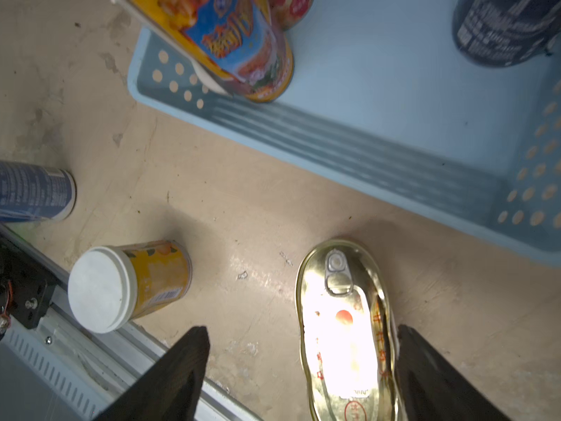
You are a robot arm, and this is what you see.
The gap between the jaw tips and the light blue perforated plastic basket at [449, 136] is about 0.189 m.
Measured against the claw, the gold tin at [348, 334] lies right.
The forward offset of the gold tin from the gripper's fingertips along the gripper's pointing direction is 0.052 m.
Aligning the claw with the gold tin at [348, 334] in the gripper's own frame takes 0.033 m right and 0.064 m down.
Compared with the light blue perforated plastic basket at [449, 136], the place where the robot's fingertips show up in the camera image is lower.
